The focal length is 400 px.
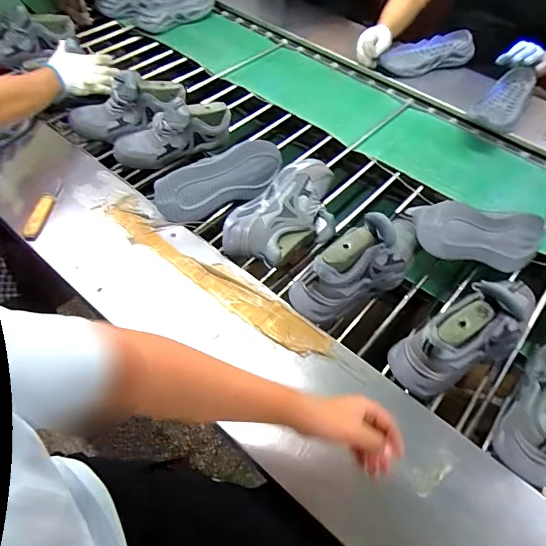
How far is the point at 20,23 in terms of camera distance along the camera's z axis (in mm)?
1071

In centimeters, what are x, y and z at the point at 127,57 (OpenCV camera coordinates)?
(-45.4, -67.5, 126.6)

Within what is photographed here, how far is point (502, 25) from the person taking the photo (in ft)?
4.149

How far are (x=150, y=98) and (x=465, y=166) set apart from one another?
802 mm

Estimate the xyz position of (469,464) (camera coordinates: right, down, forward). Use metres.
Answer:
(0.298, 0.289, 0.612)

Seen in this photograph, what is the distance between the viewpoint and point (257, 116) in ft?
3.761

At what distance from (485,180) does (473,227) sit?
33.1 cm

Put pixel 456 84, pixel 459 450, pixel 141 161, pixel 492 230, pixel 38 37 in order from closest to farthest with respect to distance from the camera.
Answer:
1. pixel 459 450
2. pixel 492 230
3. pixel 141 161
4. pixel 38 37
5. pixel 456 84

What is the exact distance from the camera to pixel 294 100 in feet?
4.039

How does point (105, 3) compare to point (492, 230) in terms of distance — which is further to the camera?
point (105, 3)

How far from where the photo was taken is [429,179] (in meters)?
1.012

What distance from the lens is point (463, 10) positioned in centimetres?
124.6

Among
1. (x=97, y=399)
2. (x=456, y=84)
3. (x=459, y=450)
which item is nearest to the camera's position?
(x=97, y=399)

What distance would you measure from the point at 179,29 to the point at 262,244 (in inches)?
35.87

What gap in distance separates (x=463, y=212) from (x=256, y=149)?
1.435ft

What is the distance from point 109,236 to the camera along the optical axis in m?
0.802

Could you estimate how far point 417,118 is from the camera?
3.795ft

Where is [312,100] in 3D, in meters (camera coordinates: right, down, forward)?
(0.118, -0.518, 1.218)

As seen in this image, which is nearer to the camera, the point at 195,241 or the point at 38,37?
the point at 195,241

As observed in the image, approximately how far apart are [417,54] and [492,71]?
0.776 ft

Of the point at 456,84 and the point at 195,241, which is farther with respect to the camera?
the point at 456,84

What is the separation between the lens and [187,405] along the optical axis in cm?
47.3

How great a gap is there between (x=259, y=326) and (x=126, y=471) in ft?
0.979
